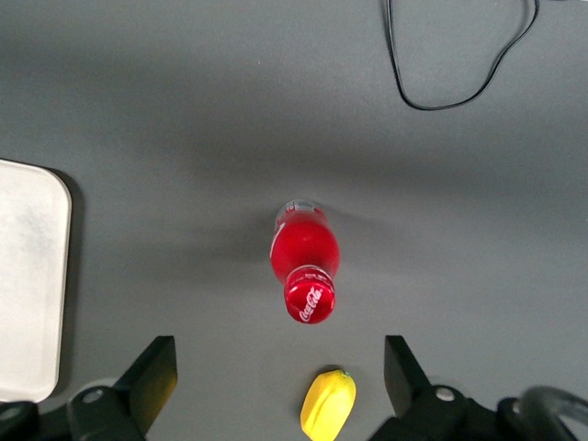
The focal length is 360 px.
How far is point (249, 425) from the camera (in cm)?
41.4
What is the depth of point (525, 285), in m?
0.39
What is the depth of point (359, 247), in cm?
37.1
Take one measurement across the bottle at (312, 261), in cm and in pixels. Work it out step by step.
Actual size ≈ 4.7 cm
Opposite edges: (270, 261), (339, 261)
Size in pixels = 339 - 270 = 69 px
